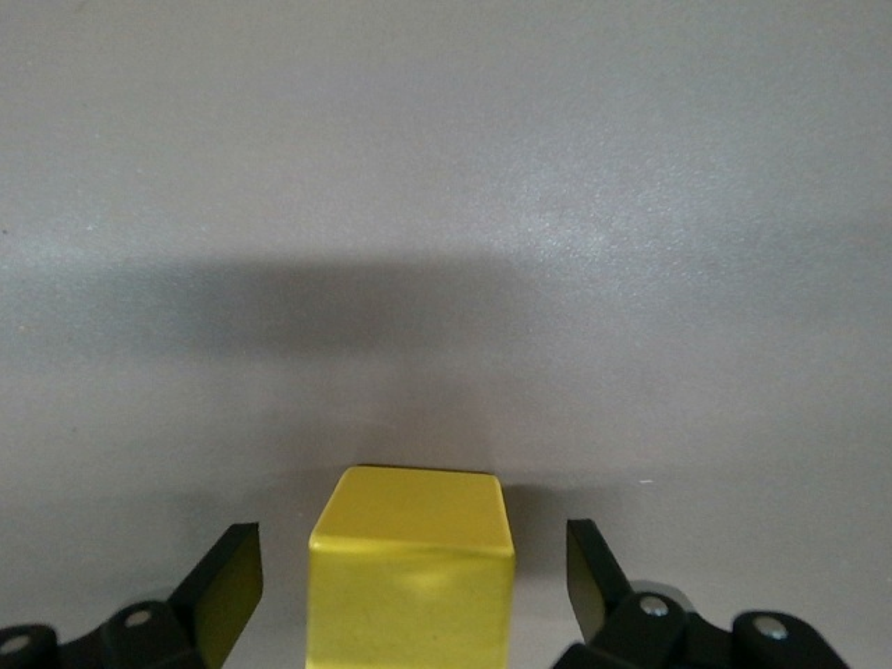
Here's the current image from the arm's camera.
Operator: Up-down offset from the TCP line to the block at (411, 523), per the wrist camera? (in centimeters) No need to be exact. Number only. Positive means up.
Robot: 1
